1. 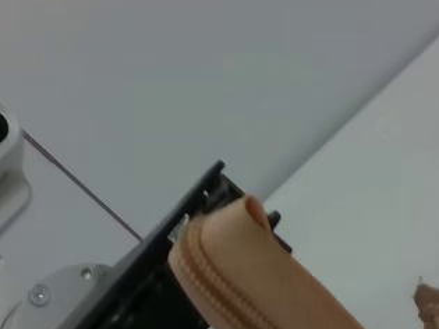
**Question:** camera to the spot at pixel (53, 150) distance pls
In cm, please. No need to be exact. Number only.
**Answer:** 73

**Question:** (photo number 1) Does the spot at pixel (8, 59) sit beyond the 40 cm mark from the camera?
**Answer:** yes

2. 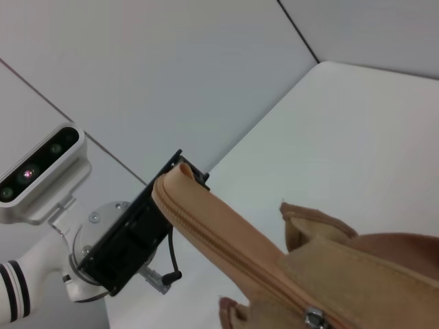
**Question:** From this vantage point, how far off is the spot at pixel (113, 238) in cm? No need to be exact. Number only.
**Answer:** 24

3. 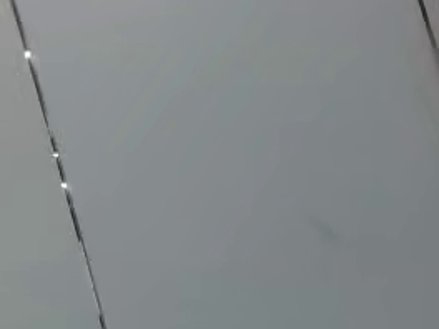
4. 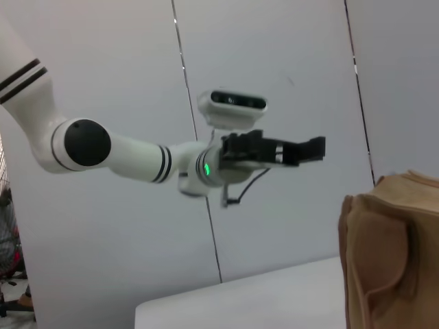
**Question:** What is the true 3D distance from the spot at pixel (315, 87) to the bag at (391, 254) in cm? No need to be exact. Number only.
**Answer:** 69

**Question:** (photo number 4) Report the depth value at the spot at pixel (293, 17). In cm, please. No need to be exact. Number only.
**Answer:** 96

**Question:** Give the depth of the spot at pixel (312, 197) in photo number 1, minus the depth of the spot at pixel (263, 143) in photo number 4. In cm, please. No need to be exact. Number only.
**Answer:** 21

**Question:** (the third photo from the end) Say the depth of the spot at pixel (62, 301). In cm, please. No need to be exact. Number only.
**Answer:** 80

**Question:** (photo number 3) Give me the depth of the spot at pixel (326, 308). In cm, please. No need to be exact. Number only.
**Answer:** 96

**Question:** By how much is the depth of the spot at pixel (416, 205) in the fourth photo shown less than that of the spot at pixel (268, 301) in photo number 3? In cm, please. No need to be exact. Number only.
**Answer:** 64

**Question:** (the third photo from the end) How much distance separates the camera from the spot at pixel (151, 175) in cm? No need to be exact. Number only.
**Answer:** 77

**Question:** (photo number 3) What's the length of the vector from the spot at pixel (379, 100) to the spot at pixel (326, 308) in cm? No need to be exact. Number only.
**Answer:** 22

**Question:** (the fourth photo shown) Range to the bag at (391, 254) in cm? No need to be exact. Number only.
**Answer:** 33

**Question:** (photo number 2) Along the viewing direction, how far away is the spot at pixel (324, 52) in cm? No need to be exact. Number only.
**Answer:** 73

